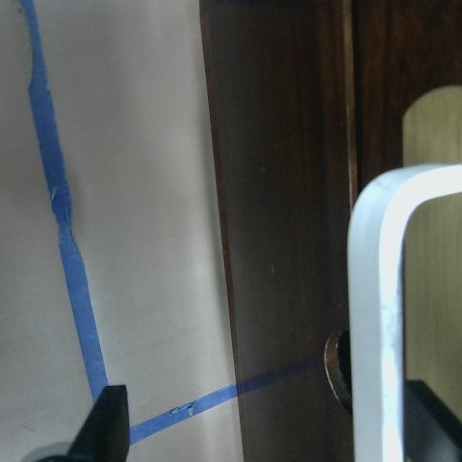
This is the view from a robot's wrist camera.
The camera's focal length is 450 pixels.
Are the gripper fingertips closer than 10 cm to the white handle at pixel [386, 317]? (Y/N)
Y
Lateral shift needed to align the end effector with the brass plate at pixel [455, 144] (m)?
Maybe 0.050 m right.
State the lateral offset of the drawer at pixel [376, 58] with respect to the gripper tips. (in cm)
Something like 3.6 cm right.
